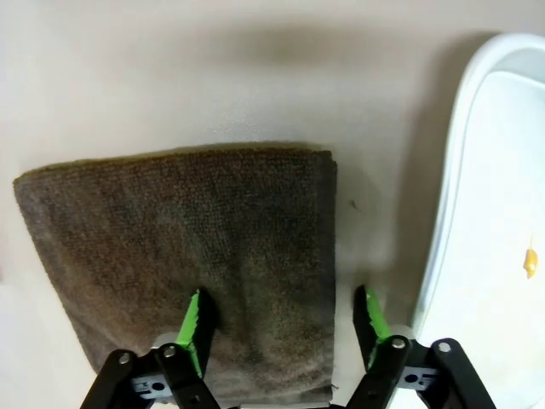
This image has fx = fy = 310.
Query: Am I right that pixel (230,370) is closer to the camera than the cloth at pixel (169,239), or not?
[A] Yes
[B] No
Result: B
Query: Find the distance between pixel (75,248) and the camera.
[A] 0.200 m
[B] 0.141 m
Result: B
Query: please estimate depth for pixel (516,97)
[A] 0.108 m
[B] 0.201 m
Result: A
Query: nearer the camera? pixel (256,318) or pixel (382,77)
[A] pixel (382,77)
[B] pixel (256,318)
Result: A
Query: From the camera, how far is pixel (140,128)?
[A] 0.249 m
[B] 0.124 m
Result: B
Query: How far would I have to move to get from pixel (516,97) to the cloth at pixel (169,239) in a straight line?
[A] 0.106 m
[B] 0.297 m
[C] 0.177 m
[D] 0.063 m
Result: C
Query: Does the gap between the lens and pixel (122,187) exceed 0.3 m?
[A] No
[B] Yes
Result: A
